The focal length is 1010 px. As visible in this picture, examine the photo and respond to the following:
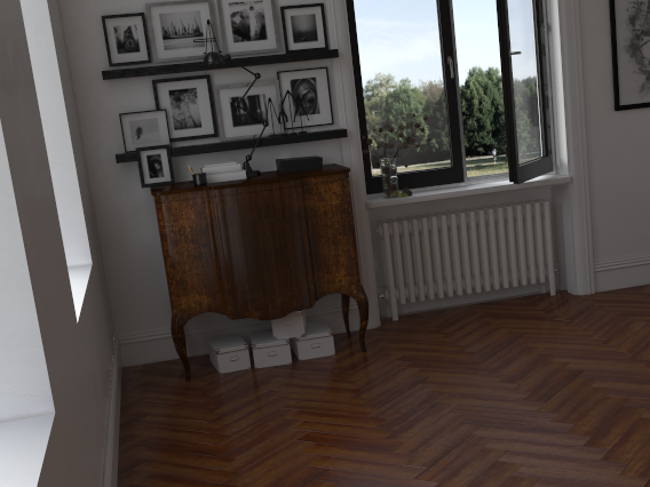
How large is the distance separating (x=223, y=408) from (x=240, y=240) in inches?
43.2

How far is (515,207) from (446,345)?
4.87 feet

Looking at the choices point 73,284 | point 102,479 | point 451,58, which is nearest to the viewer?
point 102,479

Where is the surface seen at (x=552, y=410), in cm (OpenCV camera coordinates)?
(116, 86, 508)

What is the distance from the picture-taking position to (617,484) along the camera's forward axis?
409 centimetres

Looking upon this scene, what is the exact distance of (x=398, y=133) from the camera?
7418mm

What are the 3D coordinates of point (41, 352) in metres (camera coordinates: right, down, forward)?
(-0.82, 0.32, 3.00)

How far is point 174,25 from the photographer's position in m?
6.74

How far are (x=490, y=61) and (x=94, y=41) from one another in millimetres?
5092

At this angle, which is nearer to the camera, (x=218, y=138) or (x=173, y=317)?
(x=173, y=317)

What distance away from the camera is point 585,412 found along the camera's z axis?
500 centimetres

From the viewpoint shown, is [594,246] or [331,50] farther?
[594,246]

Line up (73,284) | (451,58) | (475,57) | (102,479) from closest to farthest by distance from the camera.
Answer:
1. (102,479)
2. (73,284)
3. (451,58)
4. (475,57)

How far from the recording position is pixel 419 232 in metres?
7.50

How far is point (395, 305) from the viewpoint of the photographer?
24.3 ft

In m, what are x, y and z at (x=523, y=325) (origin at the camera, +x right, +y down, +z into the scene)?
(1.36, 0.56, 6.84)

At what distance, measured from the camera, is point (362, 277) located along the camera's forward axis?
23.6ft

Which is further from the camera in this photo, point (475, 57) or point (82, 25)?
point (475, 57)

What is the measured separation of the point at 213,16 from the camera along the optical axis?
6810 mm

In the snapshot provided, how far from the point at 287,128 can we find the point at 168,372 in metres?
1.81

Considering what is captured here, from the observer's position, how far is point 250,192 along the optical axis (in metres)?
6.30

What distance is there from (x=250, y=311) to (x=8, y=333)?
345 cm

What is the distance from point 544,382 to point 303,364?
1.67 m
